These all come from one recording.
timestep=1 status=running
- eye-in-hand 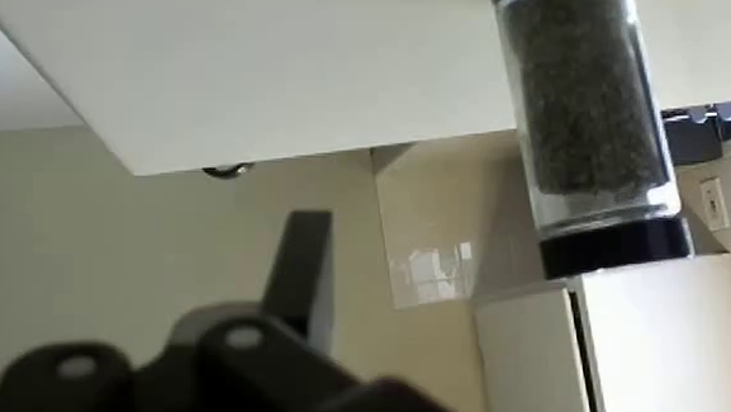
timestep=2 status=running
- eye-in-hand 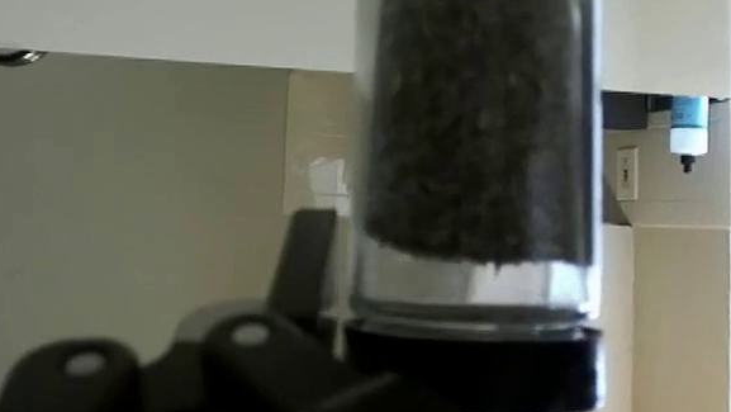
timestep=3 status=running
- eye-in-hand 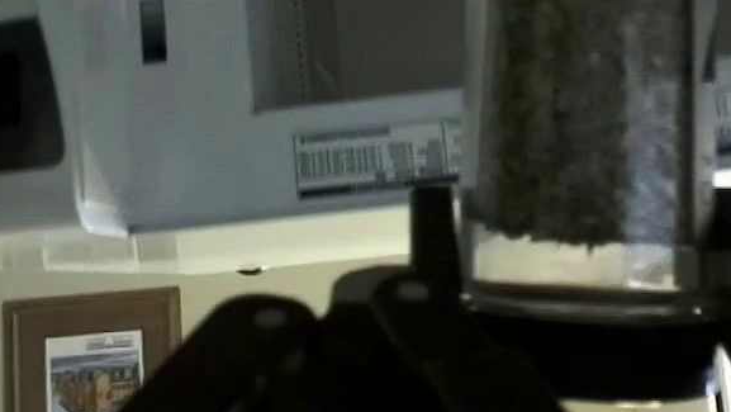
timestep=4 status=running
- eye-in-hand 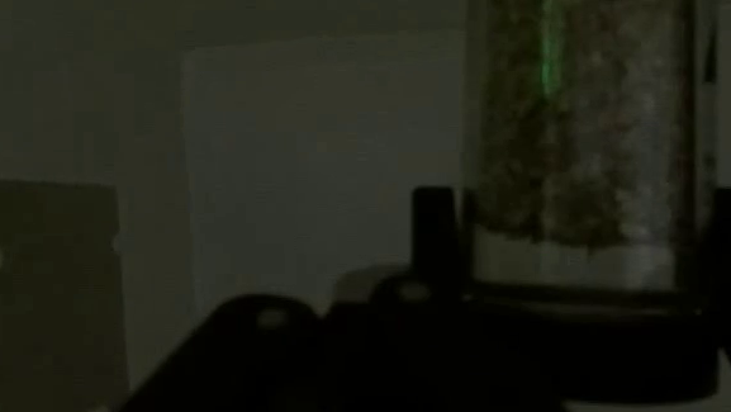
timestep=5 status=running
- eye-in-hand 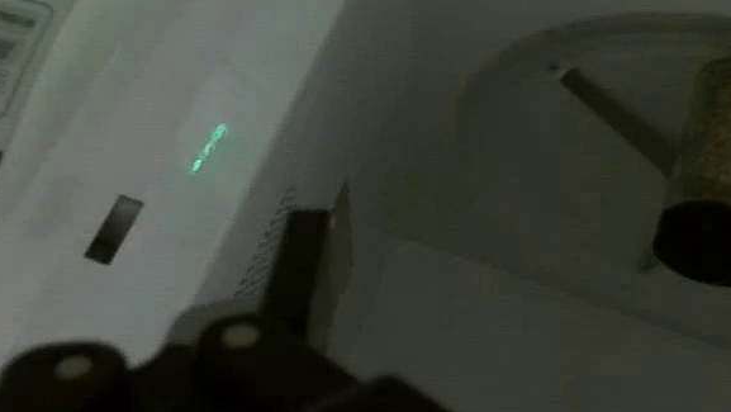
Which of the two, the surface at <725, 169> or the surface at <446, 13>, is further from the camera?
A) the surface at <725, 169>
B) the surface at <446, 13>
B) the surface at <446, 13>
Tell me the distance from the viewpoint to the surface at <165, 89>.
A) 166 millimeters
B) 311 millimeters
B) 311 millimeters
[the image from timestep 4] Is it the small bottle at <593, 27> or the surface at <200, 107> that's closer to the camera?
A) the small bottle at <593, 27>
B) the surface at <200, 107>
A) the small bottle at <593, 27>
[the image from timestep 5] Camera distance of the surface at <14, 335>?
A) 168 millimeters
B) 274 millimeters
B) 274 millimeters
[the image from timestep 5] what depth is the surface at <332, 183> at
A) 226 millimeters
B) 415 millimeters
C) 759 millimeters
B) 415 millimeters
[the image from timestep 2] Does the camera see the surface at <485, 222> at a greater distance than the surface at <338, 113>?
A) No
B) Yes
A) No
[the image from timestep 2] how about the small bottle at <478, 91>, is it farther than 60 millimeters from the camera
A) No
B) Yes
B) Yes
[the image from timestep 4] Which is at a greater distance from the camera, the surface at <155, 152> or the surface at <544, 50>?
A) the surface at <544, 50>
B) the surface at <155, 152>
B) the surface at <155, 152>
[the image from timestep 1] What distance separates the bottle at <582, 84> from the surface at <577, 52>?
10 millimeters
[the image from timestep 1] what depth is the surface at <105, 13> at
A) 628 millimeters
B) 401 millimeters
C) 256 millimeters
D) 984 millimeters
C) 256 millimeters
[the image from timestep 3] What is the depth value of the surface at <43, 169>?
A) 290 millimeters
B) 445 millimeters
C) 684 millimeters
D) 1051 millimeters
A) 290 millimeters
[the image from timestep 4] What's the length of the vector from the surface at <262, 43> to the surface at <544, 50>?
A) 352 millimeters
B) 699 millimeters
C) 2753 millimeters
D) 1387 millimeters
A) 352 millimeters
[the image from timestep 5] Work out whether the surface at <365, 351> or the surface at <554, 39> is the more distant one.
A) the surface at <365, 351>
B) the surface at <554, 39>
A) the surface at <365, 351>
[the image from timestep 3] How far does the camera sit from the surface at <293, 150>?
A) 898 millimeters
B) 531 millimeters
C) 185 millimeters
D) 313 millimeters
D) 313 millimeters
